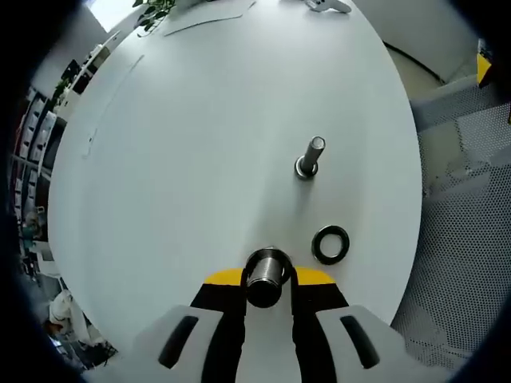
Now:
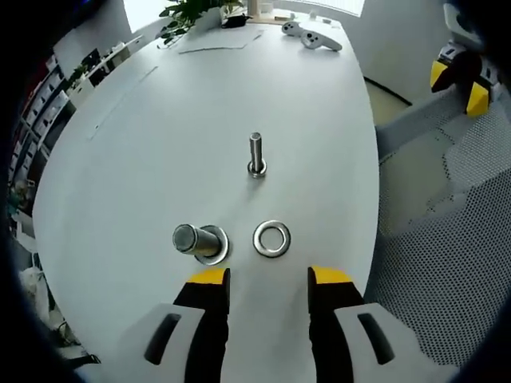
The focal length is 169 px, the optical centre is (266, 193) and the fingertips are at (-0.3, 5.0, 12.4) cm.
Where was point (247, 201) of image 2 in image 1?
[299, 207]
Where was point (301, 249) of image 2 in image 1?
[361, 252]
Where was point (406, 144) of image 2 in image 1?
[441, 124]
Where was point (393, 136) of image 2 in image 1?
[428, 114]
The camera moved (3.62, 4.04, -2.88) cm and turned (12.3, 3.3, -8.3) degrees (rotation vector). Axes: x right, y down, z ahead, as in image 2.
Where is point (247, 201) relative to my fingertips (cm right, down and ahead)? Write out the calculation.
Same point in image 1: (299, 207)
Lens distortion: small
Corrected for the turn = (299, 207) rotated by (-12.3, -3.3, 8.3) degrees = (285, 249)
Disparity in y = 249 - 201 = 48 px
Pixels from centre = 249 - 193 = 56 px
Depth = (focal length · move down - pixels from centre · move ahead) / disparity = (169 · 4.04 - 56 · (-2.88)) / 48 = (682.76 - (-161.28)) / 48 = 844.04 / 48 = 17.6 cm
Right of the camera = (x - centre x) · depth / focal length = (247 - 266) · 17.6 / 169 = -2.0 cm
Down from the camera = (y - centre y) · depth / focal length = (201 - 193) · 17.6 / 169 = 0.8 cm
From the fingertips = (right, down, depth) - fingertips = (-2.0, 0.8, 17.6) - (-0.3, 5.0, 12.4) = (-1.7, -4.2, 5.2) cm
Is that point where the fingertips would close? no
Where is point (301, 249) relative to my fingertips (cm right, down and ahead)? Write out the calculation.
Same point in image 1: (361, 252)
Lens distortion: too large to triangulate
Estimated depth ≈ 15.7 cm
Right of the camera ≈ 3.4 cm
Down from the camera ≈ 5.4 cm
From the fingertips = (right, down, depth) - fingertips = (3.4, 5.4, 15.7) - (-0.3, 5.0, 12.4) = (3.7, 0.4, 3.3) cm
Is that point where the fingertips would close? no
